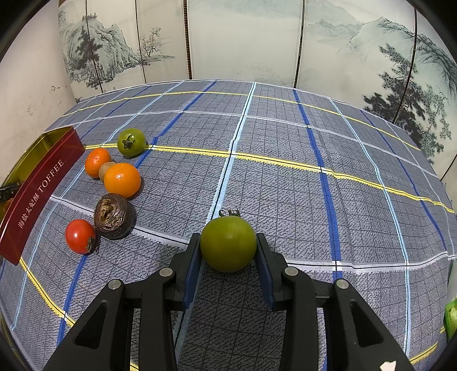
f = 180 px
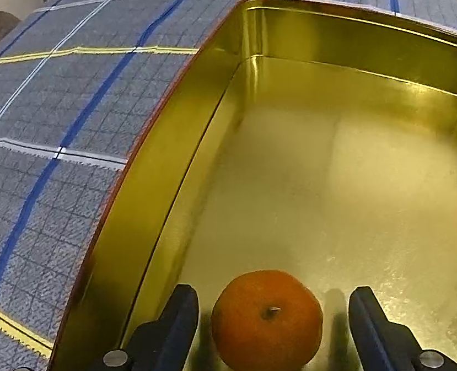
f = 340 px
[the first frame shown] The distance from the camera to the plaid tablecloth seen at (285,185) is six inches.
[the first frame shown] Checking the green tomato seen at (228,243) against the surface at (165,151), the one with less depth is the green tomato seen at (228,243).
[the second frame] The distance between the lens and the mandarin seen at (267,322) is four inches.
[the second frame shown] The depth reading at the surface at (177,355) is three inches.
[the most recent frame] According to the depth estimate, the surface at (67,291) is six inches from the camera.
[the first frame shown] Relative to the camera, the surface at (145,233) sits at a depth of five inches.
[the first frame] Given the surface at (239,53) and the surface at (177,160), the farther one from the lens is the surface at (239,53).
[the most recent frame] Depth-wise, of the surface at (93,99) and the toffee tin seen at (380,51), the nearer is the toffee tin seen at (380,51).
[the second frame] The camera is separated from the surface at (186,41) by ten inches.
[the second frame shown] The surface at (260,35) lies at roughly eight inches from the camera.
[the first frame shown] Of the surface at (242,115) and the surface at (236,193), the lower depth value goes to the surface at (236,193).
